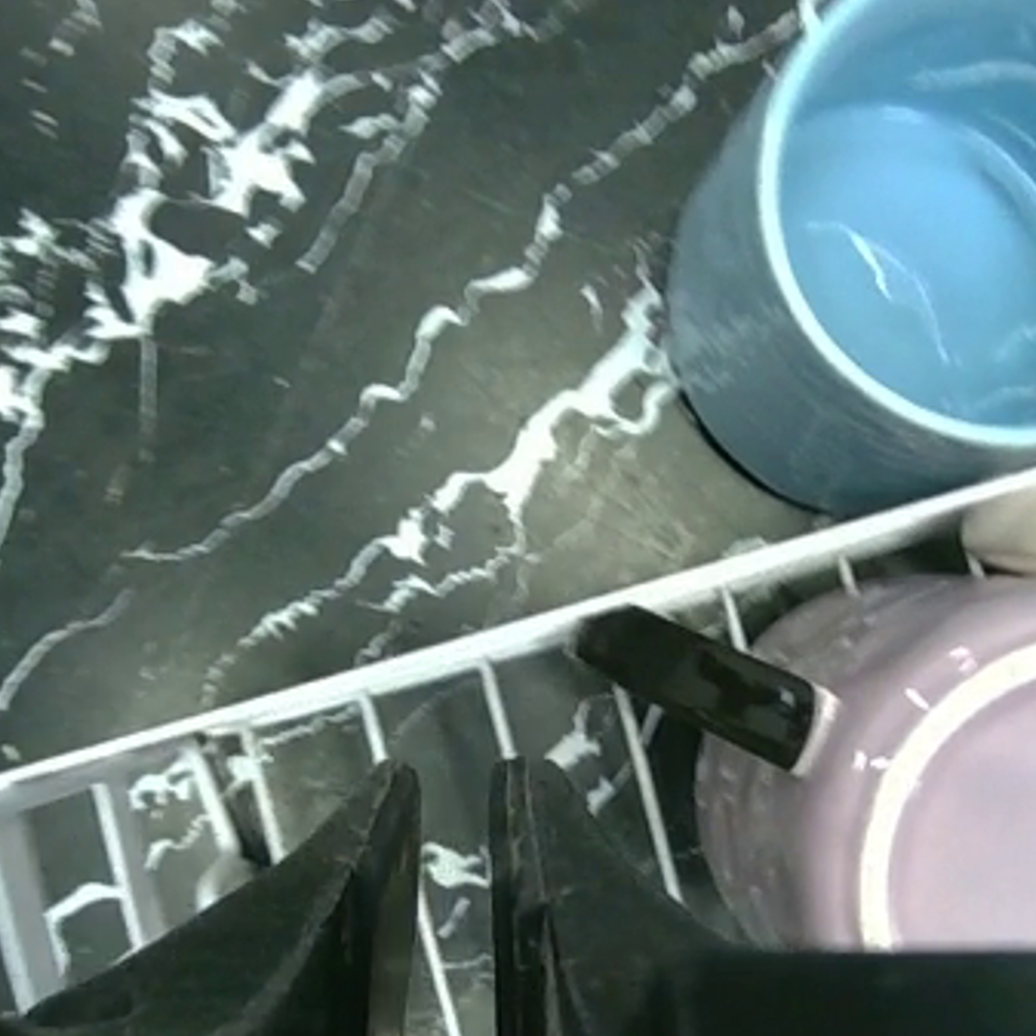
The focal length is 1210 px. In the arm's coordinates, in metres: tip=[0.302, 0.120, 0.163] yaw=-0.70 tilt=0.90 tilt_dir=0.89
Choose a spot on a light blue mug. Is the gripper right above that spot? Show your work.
Light blue mug: at (972, 235)
Going straight down, the gripper lands at: (489, 726)
Error right in the picture ≈ 0.115 m
Error up in the picture ≈ 0.118 m
Picture right, in the arm's axes = (cos(yaw), sin(yaw)) = (cos(-0.70), sin(-0.70)) = (0.765, -0.644)
Picture up, in the arm's axes = (-sin(yaw), cos(yaw)) = (0.644, 0.765)
Move = error right · picture right + error up · picture up = 0.115 · (0.765, -0.644) + 0.118 · (0.644, 0.765) = (0.164, 0.016) m
Target = tip + move = (0.302, 0.120) + (0.164, 0.016) = (0.466, 0.136) m
Length of the move = √(0.164² + 0.016²) = 0.165 m
Lined up (within 0.02 m)? 0.165 ≥ 0.02, so no
